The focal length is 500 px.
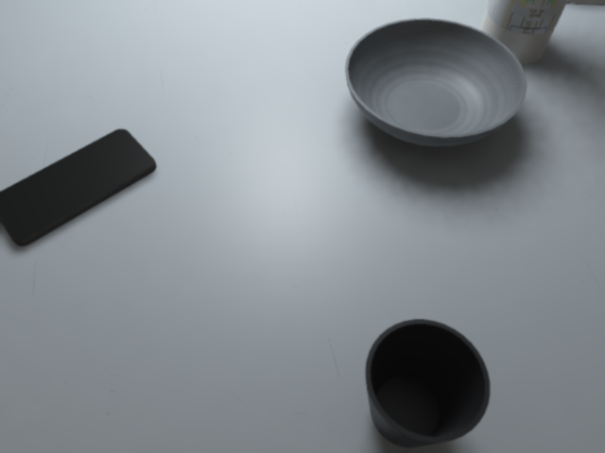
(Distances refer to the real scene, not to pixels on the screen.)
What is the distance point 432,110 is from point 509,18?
0.422 feet

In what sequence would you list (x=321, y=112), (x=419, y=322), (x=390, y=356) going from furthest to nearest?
(x=321, y=112) → (x=390, y=356) → (x=419, y=322)

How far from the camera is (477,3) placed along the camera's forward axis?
24.98 inches

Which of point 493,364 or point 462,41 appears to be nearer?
point 493,364

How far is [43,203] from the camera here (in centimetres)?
45.3

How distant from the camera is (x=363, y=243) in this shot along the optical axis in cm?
43.7

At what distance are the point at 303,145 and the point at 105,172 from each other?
0.625 ft

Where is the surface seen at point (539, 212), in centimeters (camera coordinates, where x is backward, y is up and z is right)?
(-45.5, 1.2, 21.3)

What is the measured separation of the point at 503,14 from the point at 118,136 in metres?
0.42

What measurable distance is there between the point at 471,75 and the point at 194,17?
33.8 centimetres

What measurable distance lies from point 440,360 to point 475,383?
3.3 centimetres

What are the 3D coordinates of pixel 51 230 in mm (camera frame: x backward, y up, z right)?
(-443, -4, -220)

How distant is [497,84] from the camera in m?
0.52

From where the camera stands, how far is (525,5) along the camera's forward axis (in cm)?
51.0

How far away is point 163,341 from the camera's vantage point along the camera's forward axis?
0.39 m

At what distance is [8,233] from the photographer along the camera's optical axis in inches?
17.19

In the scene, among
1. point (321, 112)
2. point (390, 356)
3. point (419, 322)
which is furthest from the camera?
point (321, 112)

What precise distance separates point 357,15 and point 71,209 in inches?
15.98

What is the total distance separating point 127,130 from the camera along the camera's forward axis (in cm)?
50.4

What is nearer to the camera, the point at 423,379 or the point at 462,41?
the point at 423,379

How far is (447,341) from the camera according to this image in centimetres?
31.9

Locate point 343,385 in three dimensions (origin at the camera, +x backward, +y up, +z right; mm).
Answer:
(-370, -117, 30)
